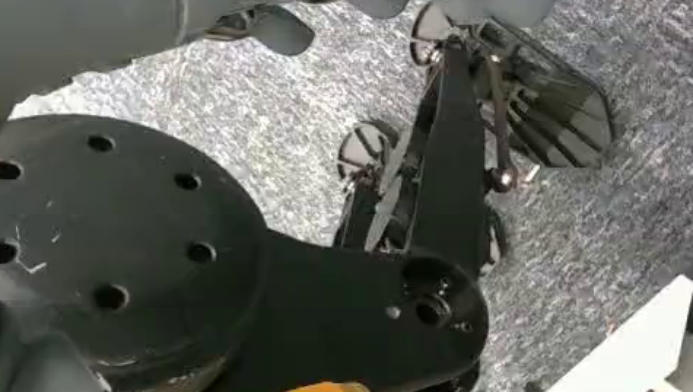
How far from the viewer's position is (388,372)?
0.27 m

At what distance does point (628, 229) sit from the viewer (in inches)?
24.61

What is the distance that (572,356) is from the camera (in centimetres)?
71.6

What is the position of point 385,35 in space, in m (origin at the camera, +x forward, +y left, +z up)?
(0.716, -0.047, 0.186)

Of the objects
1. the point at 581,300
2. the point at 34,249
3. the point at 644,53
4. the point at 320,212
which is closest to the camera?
the point at 34,249

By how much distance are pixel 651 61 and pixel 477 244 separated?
0.31 meters

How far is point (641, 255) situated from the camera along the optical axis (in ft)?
2.06

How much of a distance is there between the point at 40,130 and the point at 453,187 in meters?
0.25

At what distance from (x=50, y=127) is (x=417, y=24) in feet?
1.67

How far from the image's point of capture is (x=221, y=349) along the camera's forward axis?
0.649 feet

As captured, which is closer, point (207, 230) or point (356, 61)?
point (207, 230)

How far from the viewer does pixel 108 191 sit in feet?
0.70

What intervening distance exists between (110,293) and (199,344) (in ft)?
0.10

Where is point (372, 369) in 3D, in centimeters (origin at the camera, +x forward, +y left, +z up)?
(26.6, -1.2, -7.3)

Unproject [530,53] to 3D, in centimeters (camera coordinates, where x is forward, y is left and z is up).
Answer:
(60.6, -18.4, 14.2)

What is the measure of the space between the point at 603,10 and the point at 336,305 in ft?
1.44

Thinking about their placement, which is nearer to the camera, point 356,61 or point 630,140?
point 630,140

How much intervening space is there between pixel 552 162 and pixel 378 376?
42.9cm

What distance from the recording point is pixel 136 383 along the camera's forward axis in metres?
0.18

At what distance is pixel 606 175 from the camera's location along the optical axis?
0.62 metres

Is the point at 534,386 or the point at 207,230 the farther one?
the point at 534,386

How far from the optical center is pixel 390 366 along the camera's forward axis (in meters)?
0.27

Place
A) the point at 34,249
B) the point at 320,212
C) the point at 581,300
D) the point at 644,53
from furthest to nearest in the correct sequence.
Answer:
the point at 320,212, the point at 581,300, the point at 644,53, the point at 34,249
